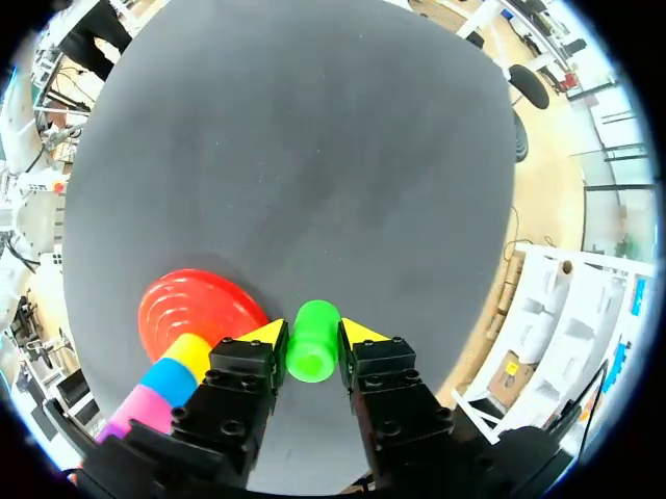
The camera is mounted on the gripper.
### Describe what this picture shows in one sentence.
A black gripper with yellow tips holds a green cylinder over a dark grey table, next to a stack of coloured rings on a round red base, with a cluttered room around it.

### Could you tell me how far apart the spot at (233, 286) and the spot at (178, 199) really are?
About 10.9 centimeters.

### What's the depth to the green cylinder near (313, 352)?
About 8.4 centimeters.

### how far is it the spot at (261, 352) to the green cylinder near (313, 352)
About 2.2 centimeters.

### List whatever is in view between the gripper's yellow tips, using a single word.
Cylinder

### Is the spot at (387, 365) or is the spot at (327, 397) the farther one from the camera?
The spot at (327, 397).

